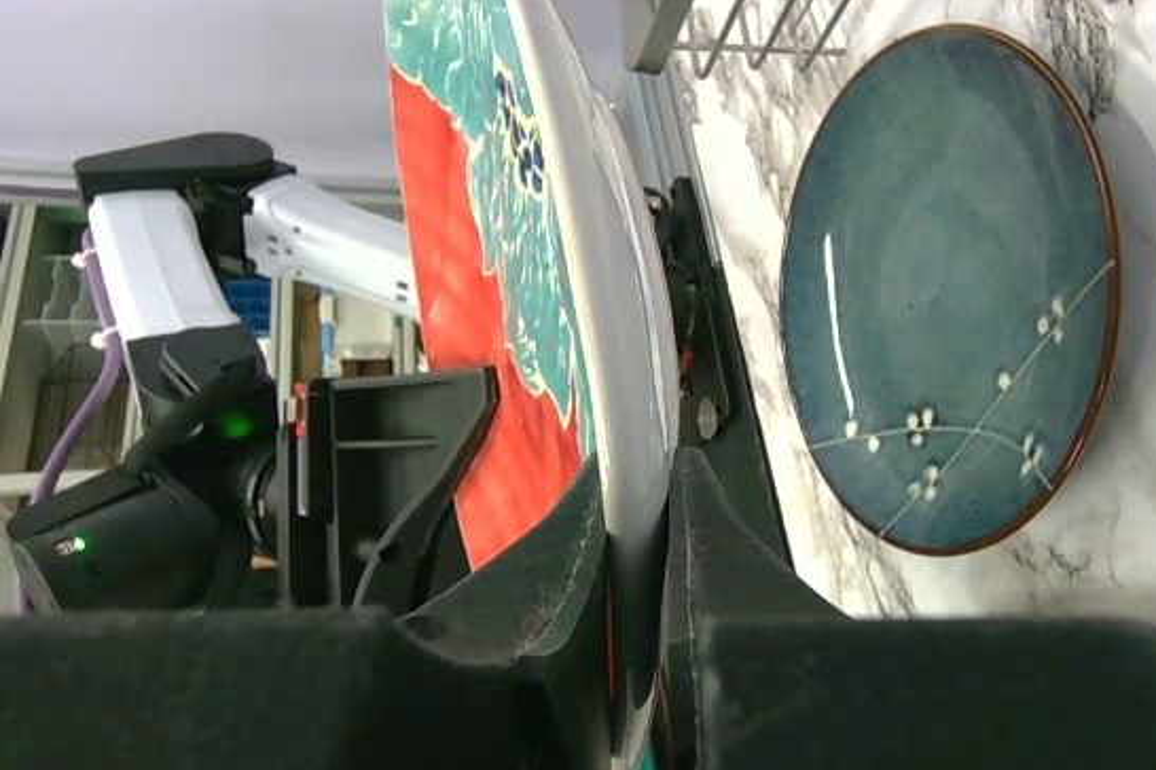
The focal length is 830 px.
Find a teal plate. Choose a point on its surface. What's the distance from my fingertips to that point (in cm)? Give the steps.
Where the fingertips would meet: pixel (649, 465), depth ≈ 14.9 cm
Teal plate: pixel (953, 265), depth ≈ 34.5 cm
Ahead = object depth − fingertip depth = 34.5 − 14.9 = 19.6 cm
Right of the fingertips ≈ 11.8 cm
Down from the fingertips ≈ -5.7 cm
Distance = √(ahead² + right² + down²) = √(19.6² + 11.8² + (-5.7)²) = 23.6 cm
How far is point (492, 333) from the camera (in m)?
0.269
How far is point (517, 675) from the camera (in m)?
0.049
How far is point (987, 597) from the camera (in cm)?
34.1
